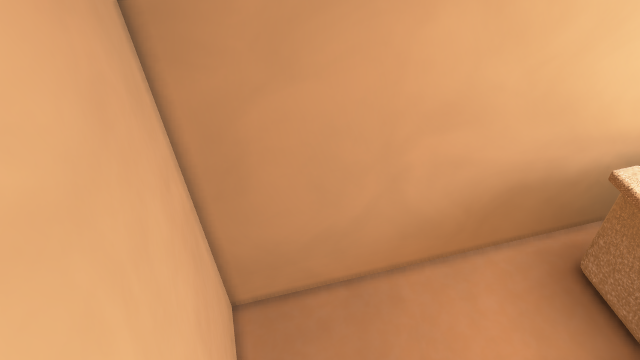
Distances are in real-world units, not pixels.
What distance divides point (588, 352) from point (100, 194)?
1.460m

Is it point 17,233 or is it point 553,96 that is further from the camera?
point 553,96

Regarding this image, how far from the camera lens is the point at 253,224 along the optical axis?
4.237 feet

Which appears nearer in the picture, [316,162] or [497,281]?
[316,162]

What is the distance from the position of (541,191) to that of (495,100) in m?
0.499

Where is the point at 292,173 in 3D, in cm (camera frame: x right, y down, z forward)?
(-7.4, -1.7, 119.1)

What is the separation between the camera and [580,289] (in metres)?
1.520

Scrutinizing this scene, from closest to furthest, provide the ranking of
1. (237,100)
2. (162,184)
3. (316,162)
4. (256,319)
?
(162,184)
(237,100)
(316,162)
(256,319)

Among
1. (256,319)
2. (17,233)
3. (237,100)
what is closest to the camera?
(17,233)

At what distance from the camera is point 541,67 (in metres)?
1.139

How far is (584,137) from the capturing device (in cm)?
136.5

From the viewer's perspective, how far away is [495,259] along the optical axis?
1.626 metres

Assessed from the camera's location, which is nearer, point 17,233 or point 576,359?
point 17,233

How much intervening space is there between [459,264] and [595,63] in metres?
0.791

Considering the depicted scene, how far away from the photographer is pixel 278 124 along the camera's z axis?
1.073 metres

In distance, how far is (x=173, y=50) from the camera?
89.2 centimetres

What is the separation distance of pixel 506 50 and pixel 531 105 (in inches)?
8.74

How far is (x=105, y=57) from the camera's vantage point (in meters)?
0.669

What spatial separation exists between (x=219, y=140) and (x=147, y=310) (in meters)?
0.520

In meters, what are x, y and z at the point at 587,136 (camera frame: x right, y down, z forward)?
(0.820, -0.133, 1.365)

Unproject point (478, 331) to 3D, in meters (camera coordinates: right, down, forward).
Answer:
(0.510, 0.488, 1.434)

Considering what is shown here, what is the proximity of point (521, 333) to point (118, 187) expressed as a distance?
131.7 centimetres

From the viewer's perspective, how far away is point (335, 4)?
0.904 meters
